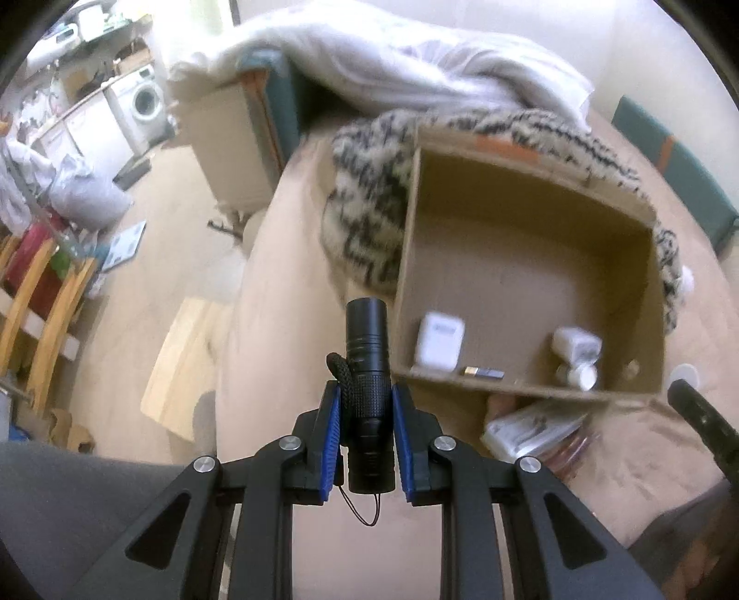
How much is the distance from the spot at (393, 250) to the spot at (526, 276), in centimeters? Number only. Answer: 16.2
Distance between the spot at (445, 292) and the spot at (172, 156) please
Use centimeters. Number only. Answer: 216.3
how much further back is the spot at (358, 122) compared to the spot at (487, 366)
Use centimeters. Number only. Answer: 16.2
What depth does the camera see the spot at (235, 238) at, in centimeters? Number only. Answer: 99.8
Tell me how far into the scene the spot at (393, 250) sits, measured from the camera. Use centimeters. Number only. Answer: 30.4
